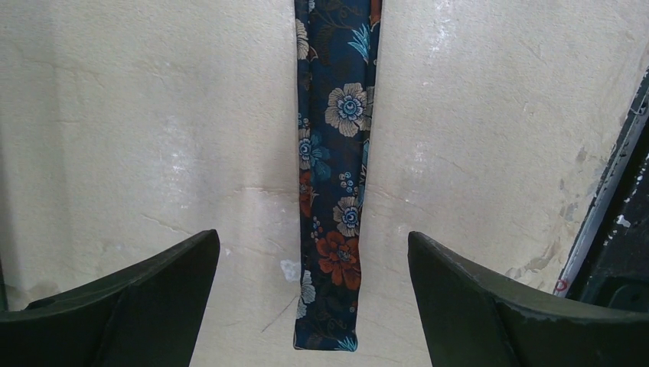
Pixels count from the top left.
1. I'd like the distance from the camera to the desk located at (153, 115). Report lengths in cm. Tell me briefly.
About 17.4 centimeters.
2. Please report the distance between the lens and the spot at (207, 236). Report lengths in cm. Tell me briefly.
I'd estimate 13.6 centimeters.
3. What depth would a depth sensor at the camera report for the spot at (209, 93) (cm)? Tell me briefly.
Close to 17.2 centimeters.
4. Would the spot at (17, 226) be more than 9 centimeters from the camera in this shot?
yes
